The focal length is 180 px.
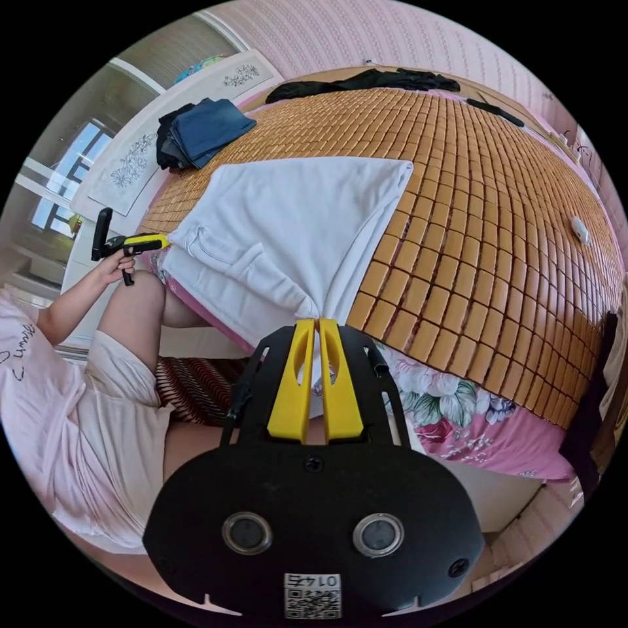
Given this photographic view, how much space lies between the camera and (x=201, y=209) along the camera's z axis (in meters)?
0.378

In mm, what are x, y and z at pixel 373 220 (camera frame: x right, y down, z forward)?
(72, -125, 206)

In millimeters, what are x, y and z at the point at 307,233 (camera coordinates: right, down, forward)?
(-11, -119, 237)

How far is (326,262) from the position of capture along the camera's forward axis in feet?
0.714

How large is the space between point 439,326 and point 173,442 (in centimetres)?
41.0

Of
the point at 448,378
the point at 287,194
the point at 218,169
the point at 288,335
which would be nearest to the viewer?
the point at 288,335

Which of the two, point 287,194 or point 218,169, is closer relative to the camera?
point 287,194

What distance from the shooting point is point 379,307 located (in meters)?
0.202

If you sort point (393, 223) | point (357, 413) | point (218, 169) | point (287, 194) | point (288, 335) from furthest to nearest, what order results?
point (218, 169) → point (287, 194) → point (393, 223) → point (288, 335) → point (357, 413)

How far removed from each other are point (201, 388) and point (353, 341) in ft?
1.555

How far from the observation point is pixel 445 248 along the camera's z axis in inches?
7.32

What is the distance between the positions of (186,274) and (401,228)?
41.9cm

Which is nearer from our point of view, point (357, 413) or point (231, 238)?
point (357, 413)

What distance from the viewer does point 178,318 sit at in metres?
0.524

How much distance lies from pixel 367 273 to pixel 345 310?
53 mm

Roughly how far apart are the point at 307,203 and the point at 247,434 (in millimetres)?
294

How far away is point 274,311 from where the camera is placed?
24.3cm

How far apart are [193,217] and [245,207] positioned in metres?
0.207

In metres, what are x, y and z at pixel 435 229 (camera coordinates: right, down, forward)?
(0.156, -0.118, 0.194)

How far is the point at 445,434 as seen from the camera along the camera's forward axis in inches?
6.25

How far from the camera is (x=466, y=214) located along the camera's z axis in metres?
0.180

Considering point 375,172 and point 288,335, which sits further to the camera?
point 375,172

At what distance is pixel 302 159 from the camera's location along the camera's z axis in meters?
0.276
